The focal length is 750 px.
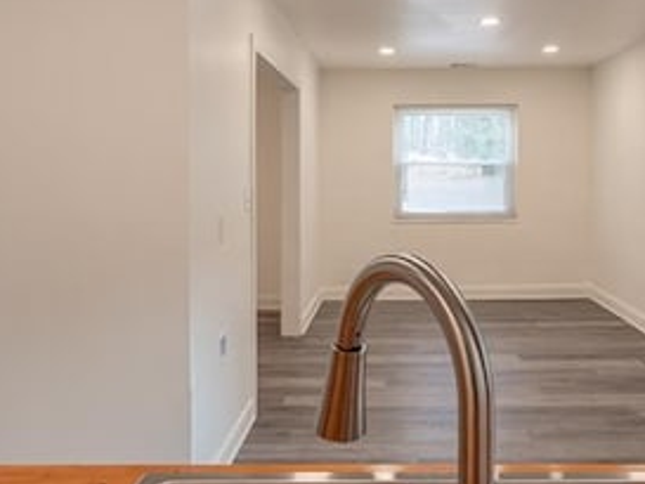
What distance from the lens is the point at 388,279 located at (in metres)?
0.80

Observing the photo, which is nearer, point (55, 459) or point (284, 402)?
point (55, 459)

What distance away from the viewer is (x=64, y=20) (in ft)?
9.84

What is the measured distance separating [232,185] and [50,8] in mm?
1141

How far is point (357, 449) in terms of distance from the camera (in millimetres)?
3720

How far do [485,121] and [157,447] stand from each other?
224 inches

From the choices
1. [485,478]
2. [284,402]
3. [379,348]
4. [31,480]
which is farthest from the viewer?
[379,348]

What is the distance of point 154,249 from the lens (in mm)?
3031

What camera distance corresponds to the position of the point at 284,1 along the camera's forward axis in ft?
15.8

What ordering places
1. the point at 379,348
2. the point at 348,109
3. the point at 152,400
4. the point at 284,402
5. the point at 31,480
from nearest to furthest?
1. the point at 31,480
2. the point at 152,400
3. the point at 284,402
4. the point at 379,348
5. the point at 348,109

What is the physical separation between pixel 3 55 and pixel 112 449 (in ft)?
5.31

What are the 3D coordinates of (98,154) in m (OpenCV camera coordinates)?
(-0.88, -0.35, 3.04)

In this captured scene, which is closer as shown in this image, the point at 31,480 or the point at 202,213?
the point at 31,480

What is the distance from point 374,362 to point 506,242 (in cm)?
318

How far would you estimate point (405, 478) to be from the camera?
1.06 m

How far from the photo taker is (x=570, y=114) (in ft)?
25.3

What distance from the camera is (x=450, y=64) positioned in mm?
7422

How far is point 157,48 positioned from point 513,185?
5531 mm

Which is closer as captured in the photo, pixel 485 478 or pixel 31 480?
pixel 485 478

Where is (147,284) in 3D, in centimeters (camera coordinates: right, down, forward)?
(-68, 16, 305)

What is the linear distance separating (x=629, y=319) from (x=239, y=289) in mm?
4077

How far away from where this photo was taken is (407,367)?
5.13m

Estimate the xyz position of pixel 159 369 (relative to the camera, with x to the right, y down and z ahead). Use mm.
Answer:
(-624, 487, 3054)
